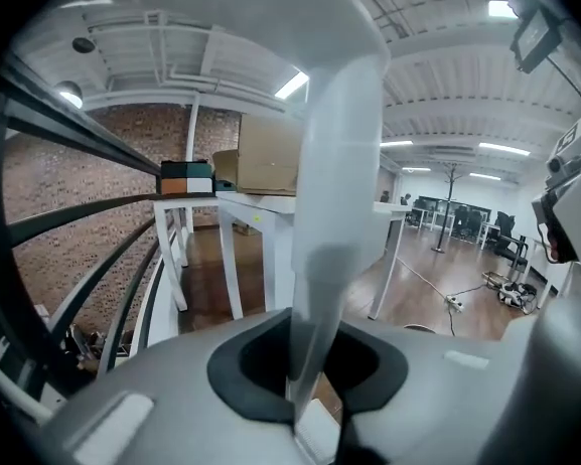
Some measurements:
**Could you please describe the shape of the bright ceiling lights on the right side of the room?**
Long, thin rectangles

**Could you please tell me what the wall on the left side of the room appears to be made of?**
Brick

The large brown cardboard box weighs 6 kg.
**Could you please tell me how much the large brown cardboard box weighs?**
6 kg

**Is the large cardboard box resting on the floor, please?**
No, it is resting on a white table.

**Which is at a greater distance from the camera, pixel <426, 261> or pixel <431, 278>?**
pixel <426, 261>

